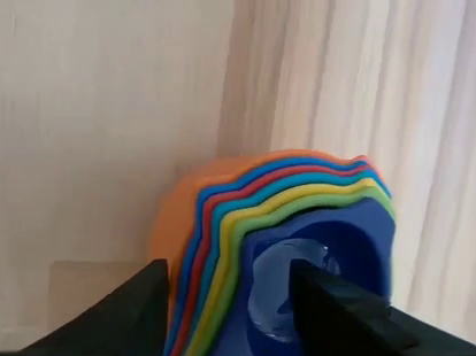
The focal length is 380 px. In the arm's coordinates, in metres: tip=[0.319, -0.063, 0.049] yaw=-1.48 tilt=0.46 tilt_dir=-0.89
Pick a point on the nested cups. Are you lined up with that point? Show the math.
Nested cups: pixel (219, 248)
Going straight down, the gripper lands at: (234, 272)
Offset right in the image ≈ -0.009 m
Offset up in the image ≈ 0.009 m
Image right, in the arm's axes = (cos(yaw), sin(yaw)) = (cos(-1.48), sin(-1.48)) = (0.091, -0.996)
Image up, in the arm's axes = (-sin(yaw), cos(yaw)) = (0.996, 0.091)
Move = offset right · image right + offset up · image up = -0.009 · (0.091, -0.996) + 0.009 · (0.996, 0.091) = (0.008, 0.010) m
Target = tip + move = (0.319, -0.063) + (0.008, 0.010) = (0.327, -0.053) m
Distance to move = √(0.008² + 0.010²) = 0.013 m
Lined up (within 0.02 m)? 0.013 < 0.02, so yes
